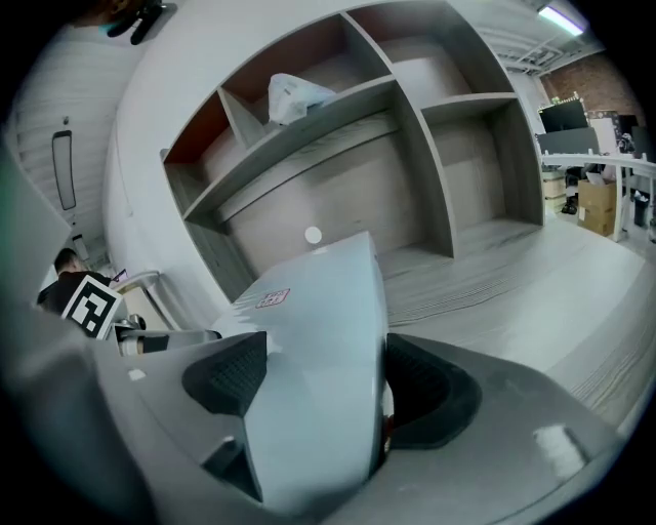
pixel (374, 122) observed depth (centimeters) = 26.6
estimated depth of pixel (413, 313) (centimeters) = 18.9
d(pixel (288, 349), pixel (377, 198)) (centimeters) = 36.4
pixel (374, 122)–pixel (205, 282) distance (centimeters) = 91.6
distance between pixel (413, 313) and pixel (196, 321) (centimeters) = 139.0
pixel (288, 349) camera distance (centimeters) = 9.4
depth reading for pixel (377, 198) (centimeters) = 35.2
